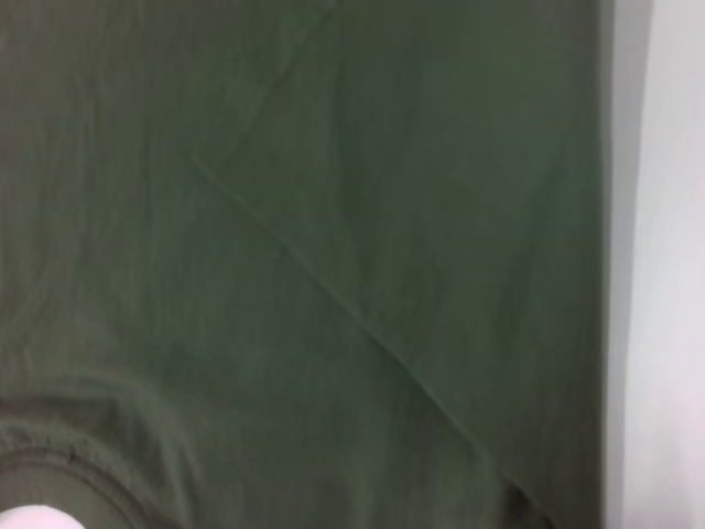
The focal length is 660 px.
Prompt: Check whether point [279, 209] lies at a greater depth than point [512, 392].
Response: yes

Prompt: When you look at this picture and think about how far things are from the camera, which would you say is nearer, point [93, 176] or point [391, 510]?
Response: point [391, 510]

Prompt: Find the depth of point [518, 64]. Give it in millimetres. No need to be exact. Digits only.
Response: 221

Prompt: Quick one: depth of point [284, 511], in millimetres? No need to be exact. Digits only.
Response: 248

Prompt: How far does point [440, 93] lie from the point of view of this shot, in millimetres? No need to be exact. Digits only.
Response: 235

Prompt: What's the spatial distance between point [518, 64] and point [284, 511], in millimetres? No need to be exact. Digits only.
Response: 178

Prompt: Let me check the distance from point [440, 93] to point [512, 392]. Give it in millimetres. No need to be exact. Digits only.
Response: 105

